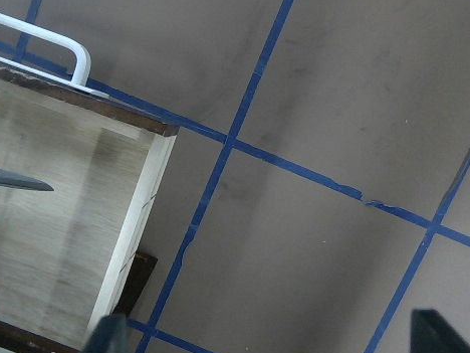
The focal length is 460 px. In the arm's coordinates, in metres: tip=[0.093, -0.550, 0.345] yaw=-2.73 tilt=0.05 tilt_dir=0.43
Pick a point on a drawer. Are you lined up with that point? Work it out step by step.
Drawer: at (9, 212)
Going straight down, the gripper lands at: (260, 174)
Offset right in the image ≈ -0.216 m
Offset up in the image ≈ -0.014 m
Image right, in the arm's axes = (cos(yaw), sin(yaw)) = (cos(-2.73), sin(-2.73)) = (-0.916, -0.400)
Image up, in the arm's axes = (-sin(yaw), cos(yaw)) = (0.400, -0.916)
Move = offset right × image right + offset up × image up = -0.216 × (-0.916, -0.400) + (-0.014) × (0.400, -0.916) = (0.192, 0.099) m
Goal = tip + move = (0.093, -0.550) + (0.192, 0.099) = (0.285, -0.451) m
Length of the move = √(0.192² + 0.099²) = 0.216 m
Lined up (within 0.02 m)? 0.216 ≥ 0.02, so no
